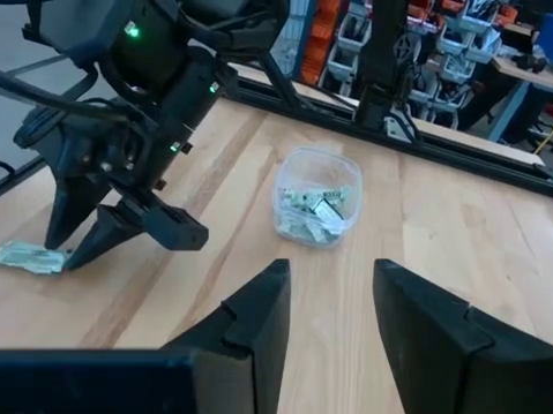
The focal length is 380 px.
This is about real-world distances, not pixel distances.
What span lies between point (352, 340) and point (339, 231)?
0.113m

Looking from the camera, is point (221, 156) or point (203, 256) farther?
point (221, 156)

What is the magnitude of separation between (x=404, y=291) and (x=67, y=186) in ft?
0.999

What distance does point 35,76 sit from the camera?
253.1cm

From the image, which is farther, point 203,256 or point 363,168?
point 363,168

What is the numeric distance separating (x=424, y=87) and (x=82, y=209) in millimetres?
2138

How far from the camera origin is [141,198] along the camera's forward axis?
11.96 inches

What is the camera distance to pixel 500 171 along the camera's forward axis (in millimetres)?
629

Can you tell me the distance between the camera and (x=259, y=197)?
1.510 feet

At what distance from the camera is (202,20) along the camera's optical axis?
0.280 metres

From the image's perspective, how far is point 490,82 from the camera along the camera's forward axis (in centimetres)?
200.7

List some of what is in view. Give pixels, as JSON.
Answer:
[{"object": "clear bin", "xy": [318, 208]}]

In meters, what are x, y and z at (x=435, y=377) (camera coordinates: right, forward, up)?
(0.029, 0.067, -0.032)

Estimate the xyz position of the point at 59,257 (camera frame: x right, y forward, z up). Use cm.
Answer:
(-18.8, 33.1, -4.4)

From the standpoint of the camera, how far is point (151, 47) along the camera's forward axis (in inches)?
10.05

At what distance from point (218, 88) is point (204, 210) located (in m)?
0.157

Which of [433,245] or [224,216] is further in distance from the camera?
[433,245]

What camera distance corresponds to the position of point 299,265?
38.4 cm
